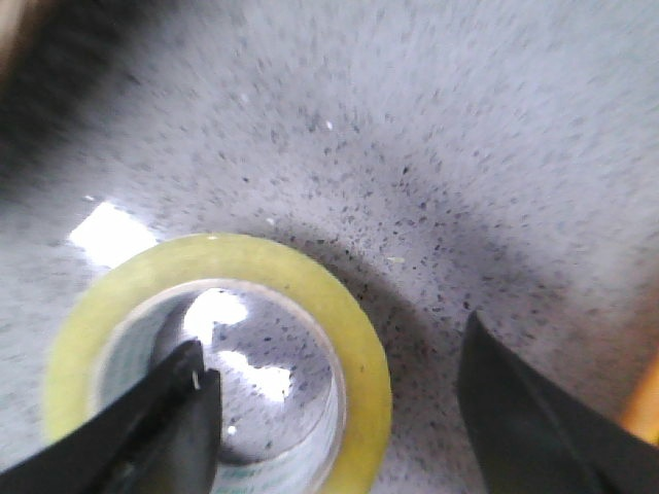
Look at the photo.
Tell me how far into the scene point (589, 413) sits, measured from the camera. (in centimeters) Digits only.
7.9
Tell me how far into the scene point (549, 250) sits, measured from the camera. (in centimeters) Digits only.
21.2
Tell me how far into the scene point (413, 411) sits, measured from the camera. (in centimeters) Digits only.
20.9
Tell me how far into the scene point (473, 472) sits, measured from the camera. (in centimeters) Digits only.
21.0
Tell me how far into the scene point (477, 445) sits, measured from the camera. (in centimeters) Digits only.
10.7
